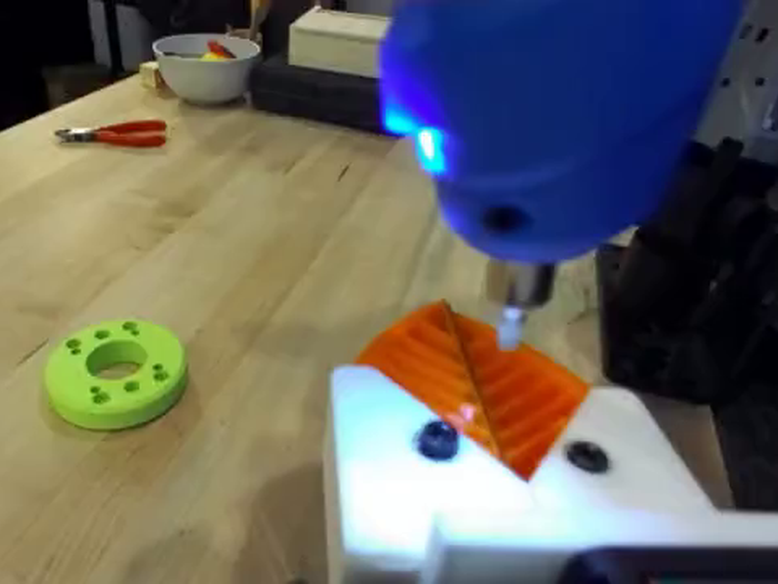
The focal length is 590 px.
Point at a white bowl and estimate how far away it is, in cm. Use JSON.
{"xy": [206, 67], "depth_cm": 79.1}
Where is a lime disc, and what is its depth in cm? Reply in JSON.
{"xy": [115, 372], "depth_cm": 39.5}
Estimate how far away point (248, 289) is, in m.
0.49
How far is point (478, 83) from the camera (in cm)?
7.3
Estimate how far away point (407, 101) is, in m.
0.08
